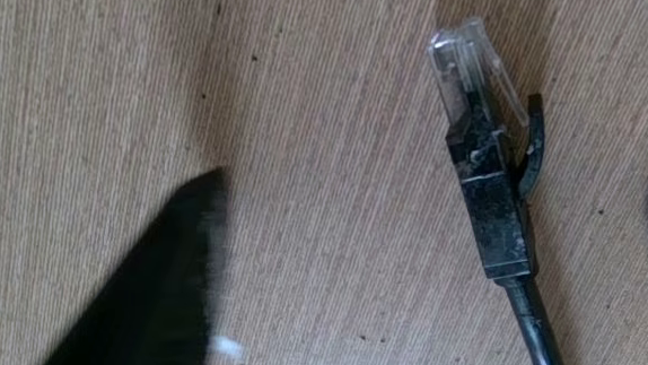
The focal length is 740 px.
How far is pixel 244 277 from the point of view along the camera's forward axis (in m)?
0.135

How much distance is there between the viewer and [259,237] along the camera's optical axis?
0.432 ft

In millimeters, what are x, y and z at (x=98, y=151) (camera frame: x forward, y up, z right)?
(130, 5, -39)

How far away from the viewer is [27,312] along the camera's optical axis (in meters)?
0.143

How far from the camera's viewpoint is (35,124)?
0.130 m

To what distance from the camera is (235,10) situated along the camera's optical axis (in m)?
0.119

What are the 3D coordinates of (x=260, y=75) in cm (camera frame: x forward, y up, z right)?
(12.2, 1.7, -1.0)

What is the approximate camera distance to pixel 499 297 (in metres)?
0.130

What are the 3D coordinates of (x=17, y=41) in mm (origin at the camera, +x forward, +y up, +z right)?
(125, 23, -50)

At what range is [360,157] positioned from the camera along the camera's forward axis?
0.409 ft

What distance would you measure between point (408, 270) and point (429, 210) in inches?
0.48

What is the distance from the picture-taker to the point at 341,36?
0.389 feet

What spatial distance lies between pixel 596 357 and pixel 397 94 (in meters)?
0.063

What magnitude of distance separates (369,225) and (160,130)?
0.039 metres

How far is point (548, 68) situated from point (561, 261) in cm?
3.5

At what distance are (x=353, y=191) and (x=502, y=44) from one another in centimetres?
3.5

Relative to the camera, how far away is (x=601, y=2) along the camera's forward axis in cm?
11.2
